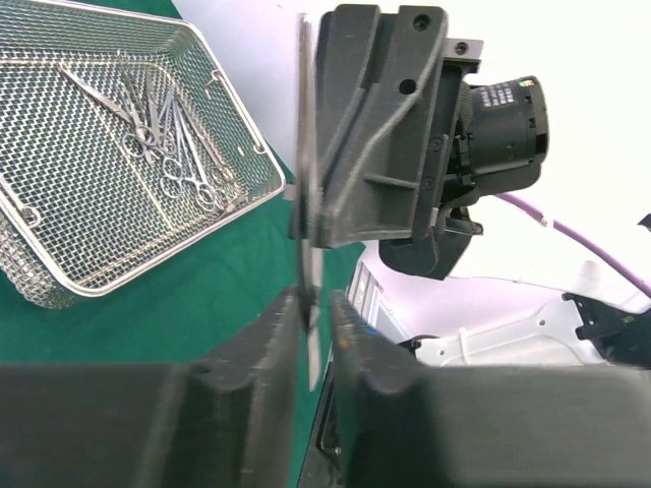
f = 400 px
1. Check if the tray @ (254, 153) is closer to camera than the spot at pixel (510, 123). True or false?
False
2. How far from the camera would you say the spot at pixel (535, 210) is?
329 mm
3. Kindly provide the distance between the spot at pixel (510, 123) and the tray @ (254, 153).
387 mm
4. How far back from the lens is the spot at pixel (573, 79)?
519 mm
